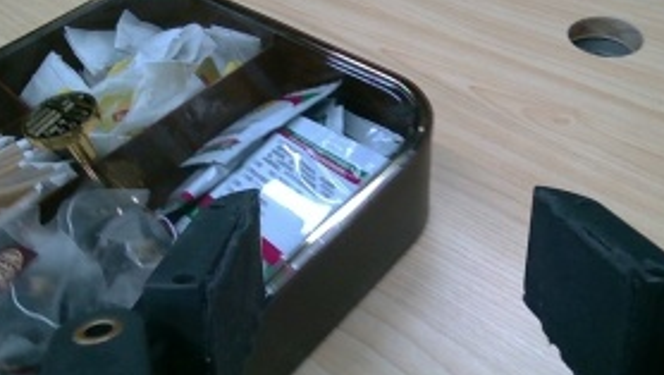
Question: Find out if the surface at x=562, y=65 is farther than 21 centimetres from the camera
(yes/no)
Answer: yes

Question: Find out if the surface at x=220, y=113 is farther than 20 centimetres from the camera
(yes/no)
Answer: yes

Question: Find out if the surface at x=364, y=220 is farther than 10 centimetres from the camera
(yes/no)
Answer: yes

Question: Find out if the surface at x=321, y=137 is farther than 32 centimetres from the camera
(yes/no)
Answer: no

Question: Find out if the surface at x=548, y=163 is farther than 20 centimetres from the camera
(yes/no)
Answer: yes

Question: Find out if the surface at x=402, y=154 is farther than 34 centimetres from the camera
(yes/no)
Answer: no

